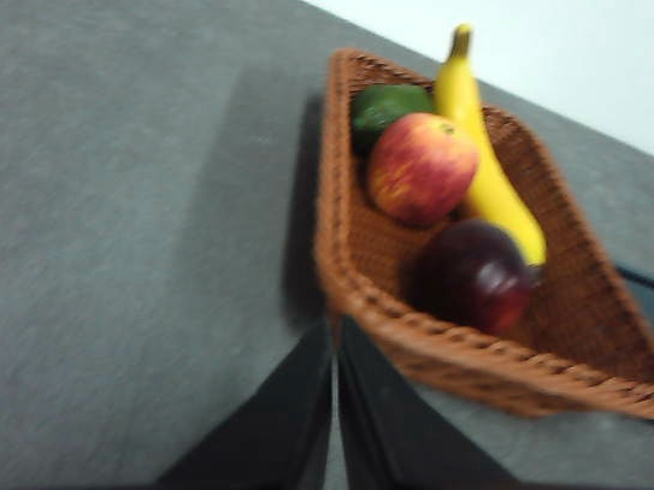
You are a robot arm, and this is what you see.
Operator: Which way and how far, on each of its three axes, should the hand travel to reach the wicker basket at pixel (582, 350) in centimeters?
Robot: About 13.9 cm right, 11.8 cm down and 15.7 cm forward.
